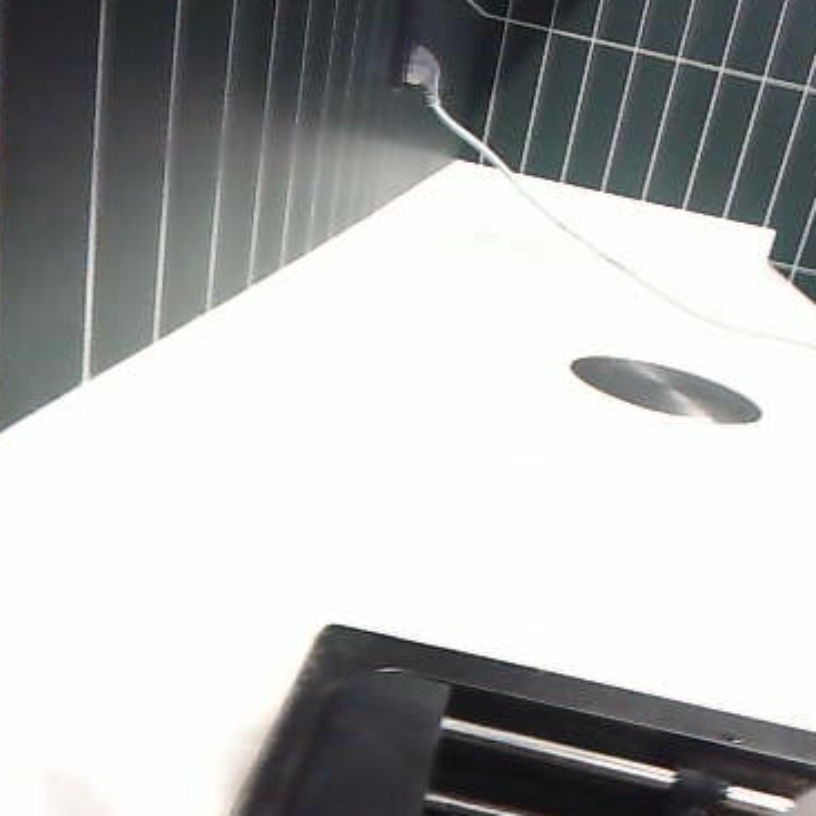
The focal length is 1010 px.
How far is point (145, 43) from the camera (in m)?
0.41
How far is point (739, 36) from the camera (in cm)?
172.1
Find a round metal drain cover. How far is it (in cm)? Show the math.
Pixel: (668, 390)
Endpoints: (571, 368), (759, 411)
Size in the image = √((759 - 571)² + (411 - 368)²) = 193 px
Real size ≈ 16.3 cm
Depth = focal length × real size / size in the image = 1010 × 16.3 / 193 = 85.3 cm
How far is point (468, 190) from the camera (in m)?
1.61
